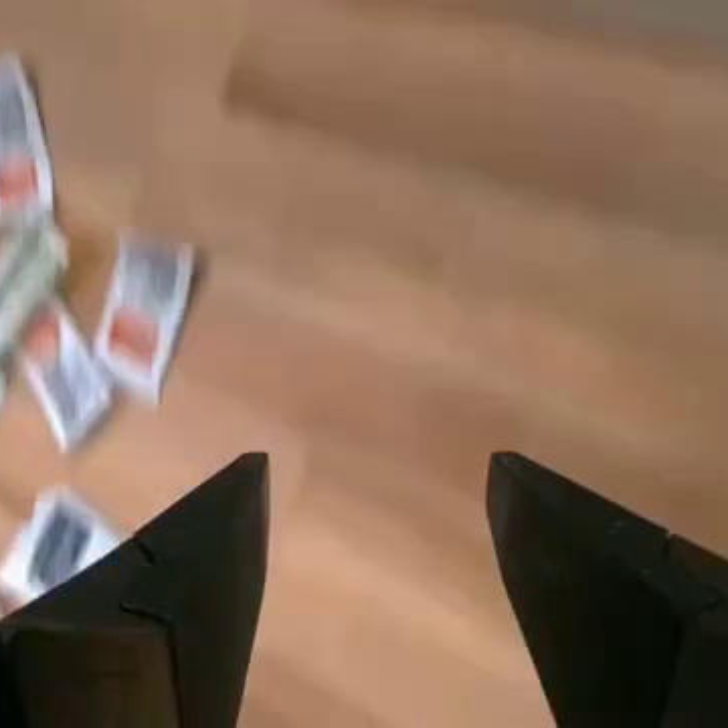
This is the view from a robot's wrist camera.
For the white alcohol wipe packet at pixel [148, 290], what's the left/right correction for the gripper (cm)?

left by 7.5 cm

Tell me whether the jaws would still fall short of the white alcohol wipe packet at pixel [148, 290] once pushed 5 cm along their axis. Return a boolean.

true

